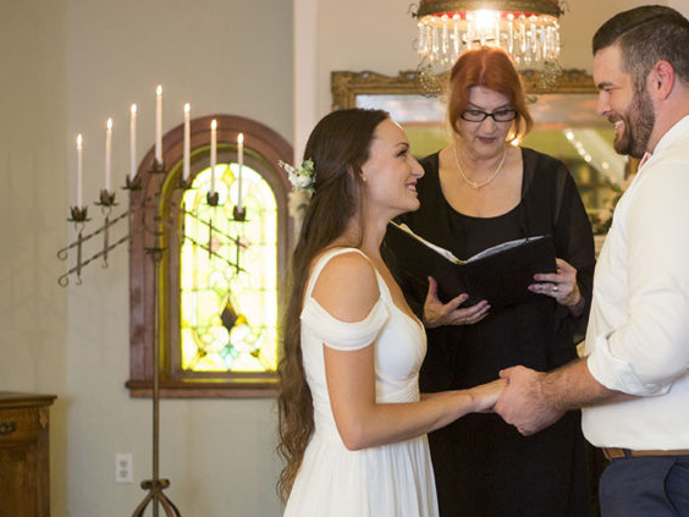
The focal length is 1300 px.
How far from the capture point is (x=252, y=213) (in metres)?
6.22

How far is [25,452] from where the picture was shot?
5699 mm

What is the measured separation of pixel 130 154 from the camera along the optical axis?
621cm

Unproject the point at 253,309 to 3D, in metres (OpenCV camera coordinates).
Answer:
(-0.43, 0.24, 6.23)

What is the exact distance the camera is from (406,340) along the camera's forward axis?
2388 mm

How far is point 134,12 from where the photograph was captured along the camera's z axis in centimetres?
627

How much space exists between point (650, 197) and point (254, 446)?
168 inches

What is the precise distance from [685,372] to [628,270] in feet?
0.63

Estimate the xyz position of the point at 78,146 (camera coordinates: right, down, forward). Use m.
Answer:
(-1.11, -0.47, 5.56)

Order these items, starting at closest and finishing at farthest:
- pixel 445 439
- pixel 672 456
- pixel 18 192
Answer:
pixel 672 456 → pixel 445 439 → pixel 18 192

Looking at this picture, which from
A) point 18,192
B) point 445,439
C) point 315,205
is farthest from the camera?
point 18,192

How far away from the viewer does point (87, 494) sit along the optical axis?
6161mm

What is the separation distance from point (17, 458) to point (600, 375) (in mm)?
4056

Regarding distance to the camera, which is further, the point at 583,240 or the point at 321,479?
the point at 583,240

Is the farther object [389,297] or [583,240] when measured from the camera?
[583,240]

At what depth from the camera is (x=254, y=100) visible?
20.4ft

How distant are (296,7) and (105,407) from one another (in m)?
2.05

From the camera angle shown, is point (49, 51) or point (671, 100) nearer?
point (671, 100)

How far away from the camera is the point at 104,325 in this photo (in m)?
6.18

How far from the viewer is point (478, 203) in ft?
10.6

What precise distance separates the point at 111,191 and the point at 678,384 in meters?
4.30

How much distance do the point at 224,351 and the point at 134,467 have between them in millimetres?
680

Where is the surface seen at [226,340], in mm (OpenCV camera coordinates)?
(-559, 390, 6246)
